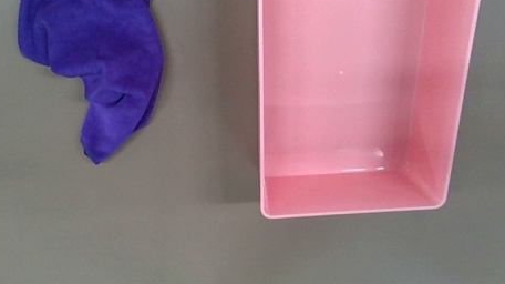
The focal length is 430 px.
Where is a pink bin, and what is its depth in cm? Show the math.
Location: (369, 21)
Endpoints: (259, 78), (465, 76)
Size in pixels = √((465 − 259)² + (78 − 76)²) = 206 px
Physical size ≈ 25.2 cm
Distance = focal length × physical size ÷ size in pixels = 430 × 25.2 ÷ 206 = 52.6 cm
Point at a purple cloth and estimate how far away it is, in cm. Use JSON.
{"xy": [85, 21], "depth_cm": 53.3}
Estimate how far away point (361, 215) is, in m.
0.68
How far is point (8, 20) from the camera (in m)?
0.55
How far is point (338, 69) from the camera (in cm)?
58.3
